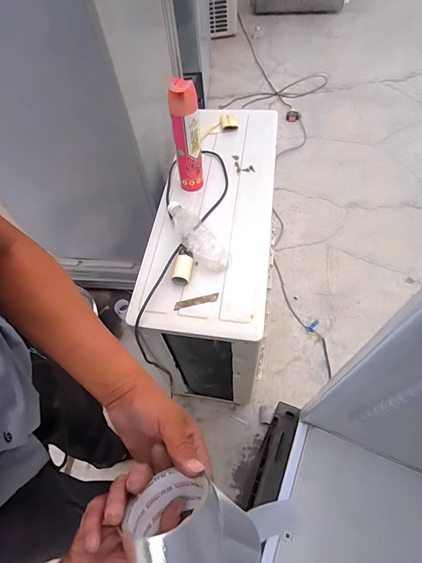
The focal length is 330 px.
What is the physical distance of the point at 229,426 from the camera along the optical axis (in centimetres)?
127.2

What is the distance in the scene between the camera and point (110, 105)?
0.74 metres

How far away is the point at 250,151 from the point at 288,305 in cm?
75.1

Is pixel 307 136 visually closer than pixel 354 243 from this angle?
No

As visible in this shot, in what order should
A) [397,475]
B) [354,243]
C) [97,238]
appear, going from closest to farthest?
1. [397,475]
2. [97,238]
3. [354,243]

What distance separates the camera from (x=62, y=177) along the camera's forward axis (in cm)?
101.1

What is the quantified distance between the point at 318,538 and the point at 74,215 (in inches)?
45.57

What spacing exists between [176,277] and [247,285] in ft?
0.52

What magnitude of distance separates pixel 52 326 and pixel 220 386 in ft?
2.66

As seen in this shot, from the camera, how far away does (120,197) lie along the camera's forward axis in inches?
40.36

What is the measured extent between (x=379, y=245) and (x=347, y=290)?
31.4 centimetres

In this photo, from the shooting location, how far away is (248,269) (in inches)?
30.19

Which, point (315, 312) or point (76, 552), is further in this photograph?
point (315, 312)

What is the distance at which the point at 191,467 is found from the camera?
33.3cm

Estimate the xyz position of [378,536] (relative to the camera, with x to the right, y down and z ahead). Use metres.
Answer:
(0.397, 0.605, 0.849)

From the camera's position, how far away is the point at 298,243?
5.501 feet

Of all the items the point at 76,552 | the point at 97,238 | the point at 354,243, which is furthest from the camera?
the point at 354,243

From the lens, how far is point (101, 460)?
1.10m

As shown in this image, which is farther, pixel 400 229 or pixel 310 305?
pixel 400 229

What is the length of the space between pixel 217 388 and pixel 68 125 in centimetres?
91.5

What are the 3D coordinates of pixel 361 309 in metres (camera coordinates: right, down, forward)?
(0.646, 0.118, 1.482)

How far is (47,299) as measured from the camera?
0.38 m

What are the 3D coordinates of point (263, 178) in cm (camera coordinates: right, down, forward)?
(14.5, -29.0, 92.8)
